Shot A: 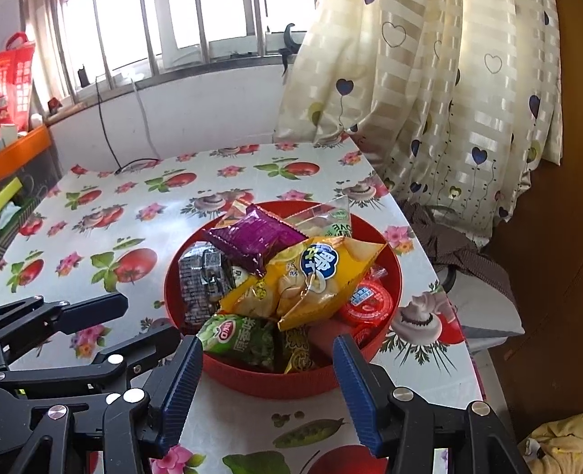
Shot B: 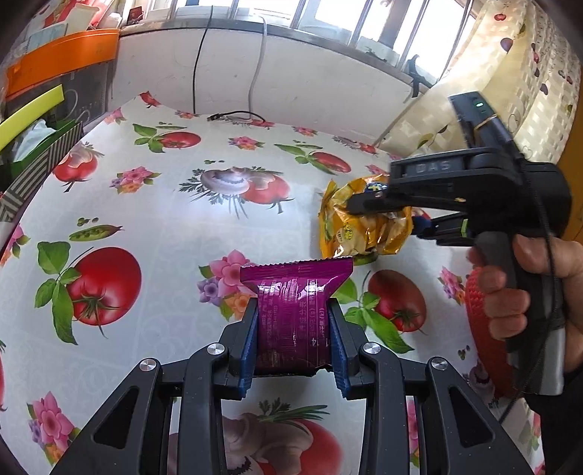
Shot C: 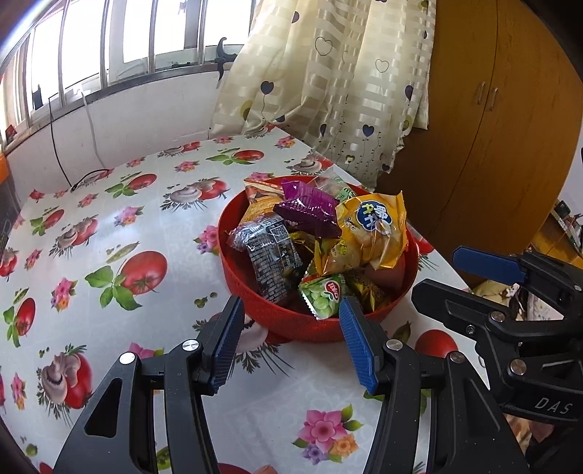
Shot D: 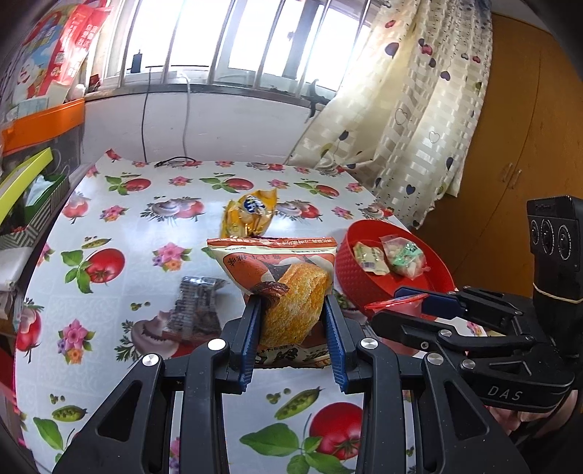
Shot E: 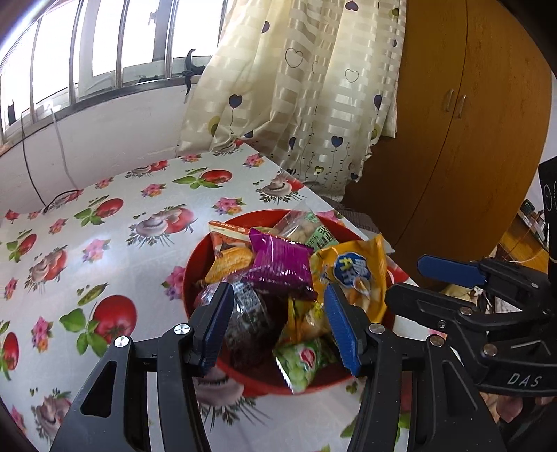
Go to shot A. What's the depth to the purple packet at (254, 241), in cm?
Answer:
20.9
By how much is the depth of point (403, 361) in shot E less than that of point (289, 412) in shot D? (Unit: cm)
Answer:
10.9
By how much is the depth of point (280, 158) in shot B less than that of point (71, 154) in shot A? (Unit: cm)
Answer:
33.0
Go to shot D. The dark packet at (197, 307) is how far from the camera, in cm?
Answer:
21.2
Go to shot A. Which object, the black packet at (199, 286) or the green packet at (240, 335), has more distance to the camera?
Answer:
black packet
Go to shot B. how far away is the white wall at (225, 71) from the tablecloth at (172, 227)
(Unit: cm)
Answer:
41.9
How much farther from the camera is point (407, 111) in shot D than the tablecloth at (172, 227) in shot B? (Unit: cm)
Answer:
34.6
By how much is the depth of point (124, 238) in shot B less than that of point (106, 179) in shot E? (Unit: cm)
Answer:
25.0
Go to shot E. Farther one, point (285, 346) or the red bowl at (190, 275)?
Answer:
red bowl at (190, 275)
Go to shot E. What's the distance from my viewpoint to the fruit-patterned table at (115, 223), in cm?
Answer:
29.7
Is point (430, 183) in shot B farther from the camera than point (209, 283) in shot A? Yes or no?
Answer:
no
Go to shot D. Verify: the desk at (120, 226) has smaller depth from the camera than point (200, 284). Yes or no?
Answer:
no
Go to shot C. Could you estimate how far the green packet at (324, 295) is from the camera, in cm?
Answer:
16.7
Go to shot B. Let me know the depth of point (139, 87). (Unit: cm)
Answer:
36.0
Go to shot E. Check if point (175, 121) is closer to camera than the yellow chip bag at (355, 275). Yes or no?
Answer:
no
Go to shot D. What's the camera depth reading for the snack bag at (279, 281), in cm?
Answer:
10.8
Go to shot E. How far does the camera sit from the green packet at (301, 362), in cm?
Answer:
13.8
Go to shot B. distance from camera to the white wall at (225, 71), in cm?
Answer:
39.0
